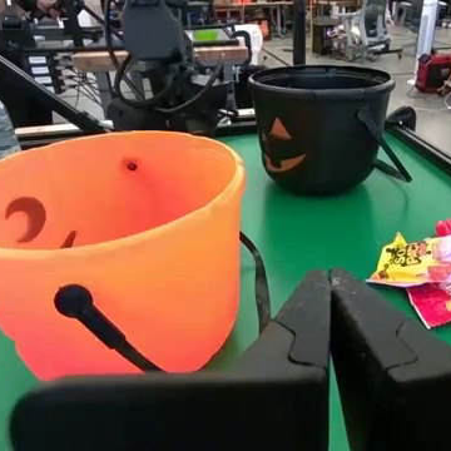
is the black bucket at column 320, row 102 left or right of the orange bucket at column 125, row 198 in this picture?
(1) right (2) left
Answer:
1
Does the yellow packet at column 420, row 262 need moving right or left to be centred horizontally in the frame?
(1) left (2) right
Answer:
1
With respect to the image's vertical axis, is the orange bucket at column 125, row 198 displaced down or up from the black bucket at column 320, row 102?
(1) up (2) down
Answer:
2
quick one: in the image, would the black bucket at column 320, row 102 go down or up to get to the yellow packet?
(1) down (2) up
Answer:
1
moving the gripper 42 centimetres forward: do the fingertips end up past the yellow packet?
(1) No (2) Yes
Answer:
2
